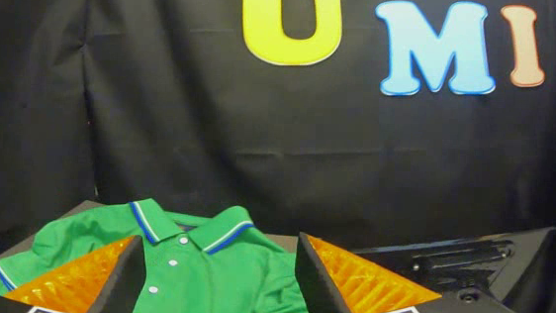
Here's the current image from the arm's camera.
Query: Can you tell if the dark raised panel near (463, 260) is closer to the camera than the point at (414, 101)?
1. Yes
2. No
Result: 1
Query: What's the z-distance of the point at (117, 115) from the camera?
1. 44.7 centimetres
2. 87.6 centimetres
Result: 2
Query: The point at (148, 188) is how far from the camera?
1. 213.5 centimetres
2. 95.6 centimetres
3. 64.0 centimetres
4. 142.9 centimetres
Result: 2
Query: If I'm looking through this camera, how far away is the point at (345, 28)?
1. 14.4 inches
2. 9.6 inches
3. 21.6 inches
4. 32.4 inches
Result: 4
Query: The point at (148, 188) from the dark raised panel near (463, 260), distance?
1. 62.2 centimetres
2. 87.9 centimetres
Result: 2
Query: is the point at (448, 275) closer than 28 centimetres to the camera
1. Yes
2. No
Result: 2
